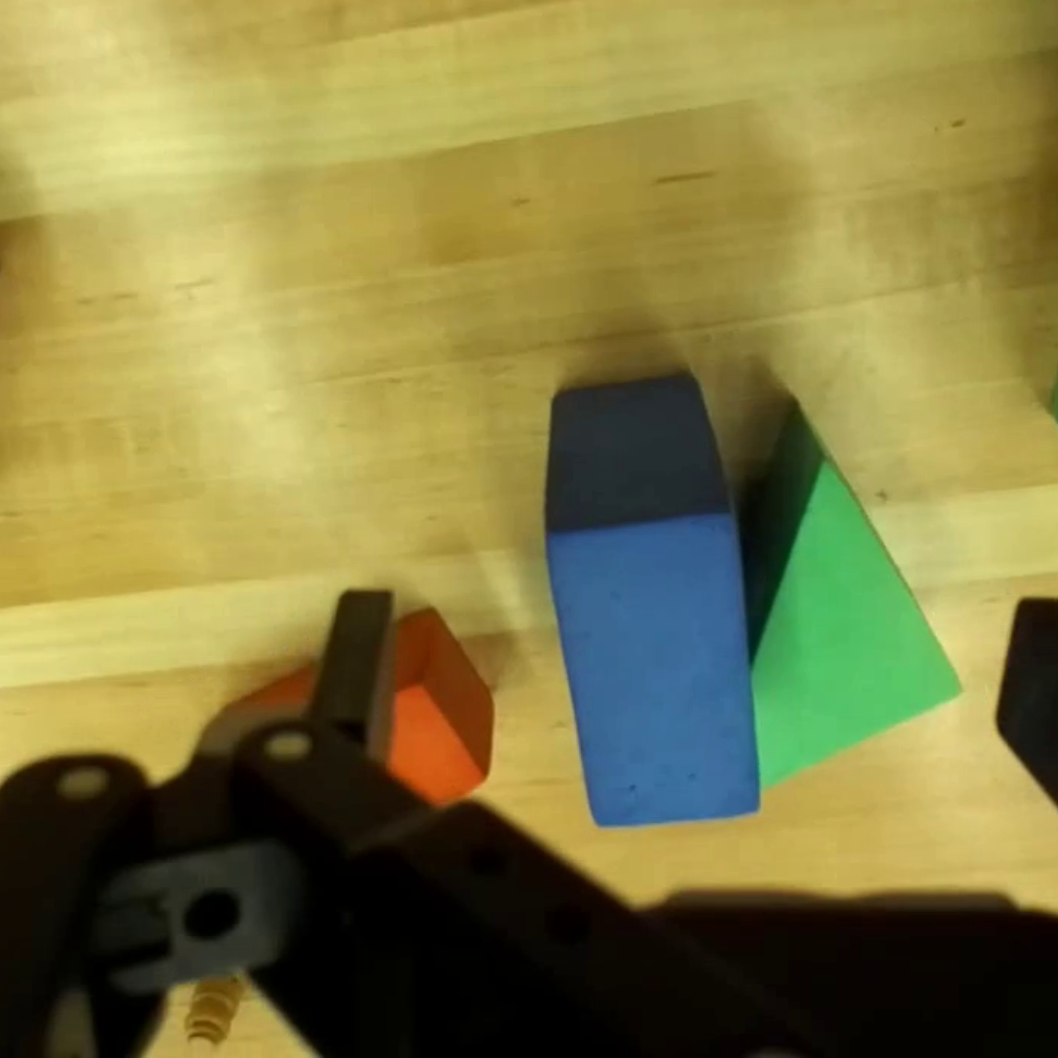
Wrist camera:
From the camera's view, is it untrue that the orange-red block at column 444, row 709 is not to the left of the tall blue block at column 648, row 583? Return JSON.
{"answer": "yes"}
Suppose each object is pasted where the other one was. Is the orange-red block at column 444, row 709 now to the right or left of the green triangular block at column 851, row 666? Return JSON.
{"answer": "right"}
Suppose someone mistakenly exchanged the positions of the tall blue block at column 648, row 583 and the green triangular block at column 851, row 666. Would the green triangular block at column 851, row 666 end up on the left or right of the tall blue block at column 648, row 583 from this camera's view? Return JSON.
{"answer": "left"}
